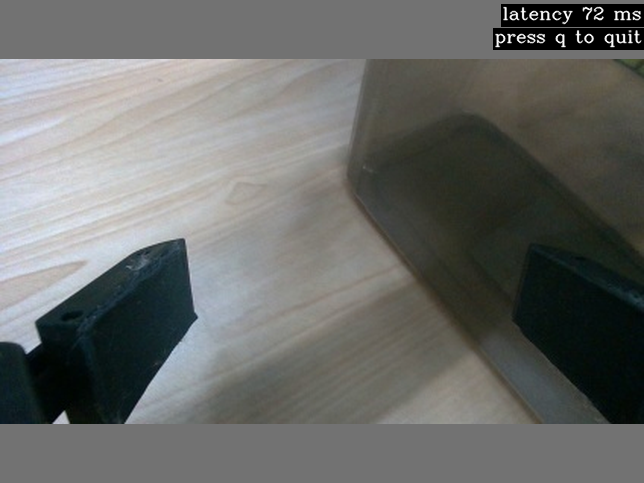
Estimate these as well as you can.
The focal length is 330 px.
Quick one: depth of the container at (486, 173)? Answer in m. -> 0.093 m
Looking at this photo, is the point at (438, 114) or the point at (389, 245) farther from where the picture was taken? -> the point at (389, 245)
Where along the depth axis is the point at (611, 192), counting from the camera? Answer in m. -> 0.070 m
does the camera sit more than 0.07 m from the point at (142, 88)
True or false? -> true
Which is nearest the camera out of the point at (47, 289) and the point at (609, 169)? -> the point at (609, 169)
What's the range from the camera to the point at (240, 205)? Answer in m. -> 0.159 m
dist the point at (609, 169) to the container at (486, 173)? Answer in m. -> 0.028 m
